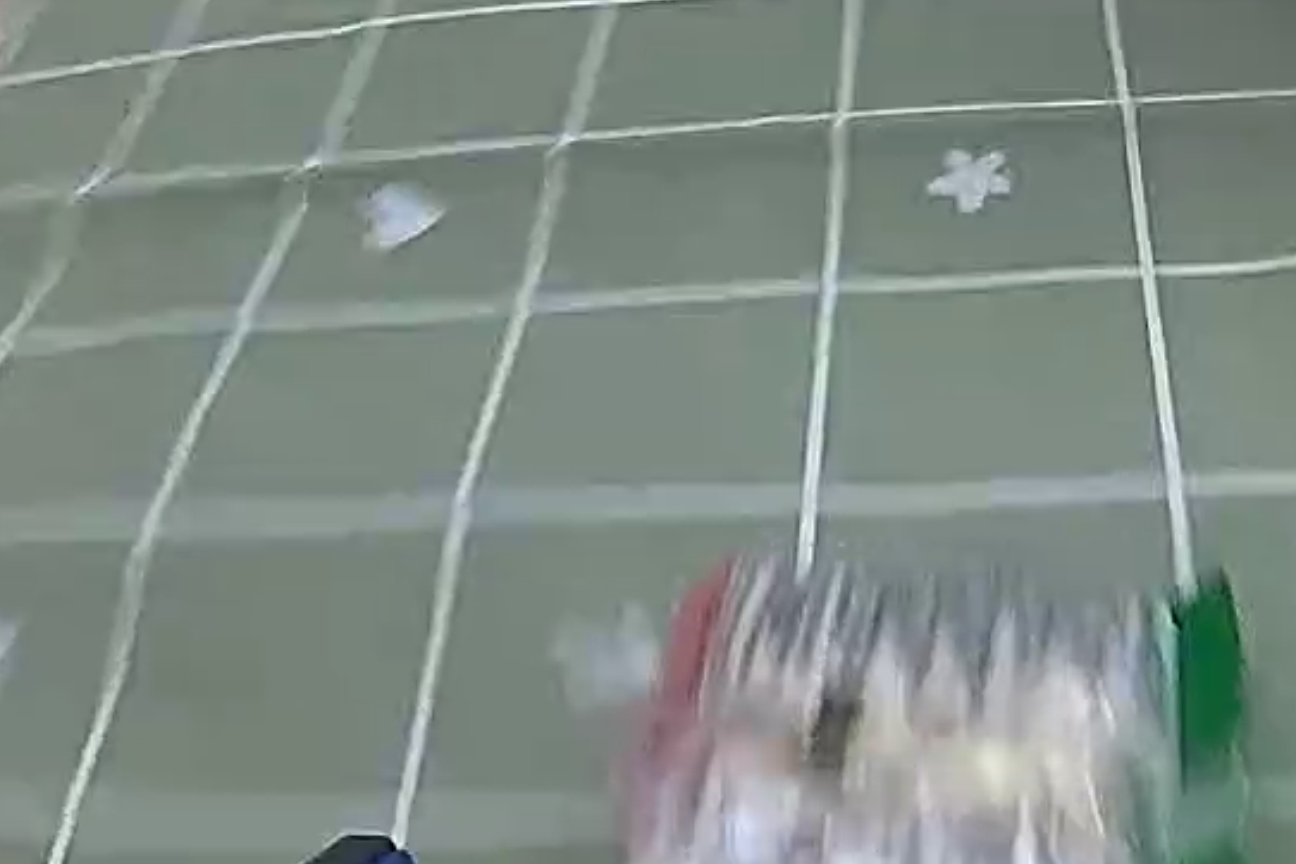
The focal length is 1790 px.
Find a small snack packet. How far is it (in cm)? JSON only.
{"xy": [922, 827], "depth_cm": 18.6}
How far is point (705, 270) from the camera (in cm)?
28.5
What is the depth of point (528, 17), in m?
0.348
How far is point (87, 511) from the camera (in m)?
0.259
